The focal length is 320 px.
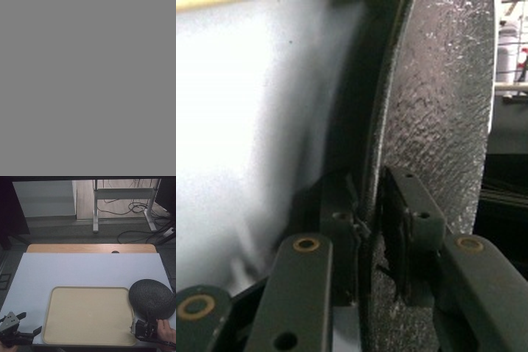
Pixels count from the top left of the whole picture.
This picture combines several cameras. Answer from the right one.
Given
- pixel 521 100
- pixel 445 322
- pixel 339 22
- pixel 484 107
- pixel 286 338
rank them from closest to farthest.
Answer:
pixel 286 338 < pixel 445 322 < pixel 339 22 < pixel 484 107 < pixel 521 100

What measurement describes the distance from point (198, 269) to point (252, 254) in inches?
0.64

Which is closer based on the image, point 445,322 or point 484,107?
point 445,322

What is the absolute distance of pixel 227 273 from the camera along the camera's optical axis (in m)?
0.06

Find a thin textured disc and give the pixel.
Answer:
(442,124)

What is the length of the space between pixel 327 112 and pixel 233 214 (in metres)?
0.04

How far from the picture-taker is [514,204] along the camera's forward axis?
3.497 feet

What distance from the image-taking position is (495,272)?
2.48 inches

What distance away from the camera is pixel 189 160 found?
5.9 centimetres

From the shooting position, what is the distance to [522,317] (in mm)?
52

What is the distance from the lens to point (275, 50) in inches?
2.85

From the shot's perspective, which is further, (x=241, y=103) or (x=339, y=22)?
(x=339, y=22)

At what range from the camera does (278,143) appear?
0.08 meters

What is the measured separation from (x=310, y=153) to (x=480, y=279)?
56 mm

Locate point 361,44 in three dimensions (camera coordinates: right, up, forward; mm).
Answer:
(3, 37, 89)

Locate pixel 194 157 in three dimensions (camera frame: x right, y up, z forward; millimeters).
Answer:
(-30, 4, 60)

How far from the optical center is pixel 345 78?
0.10m
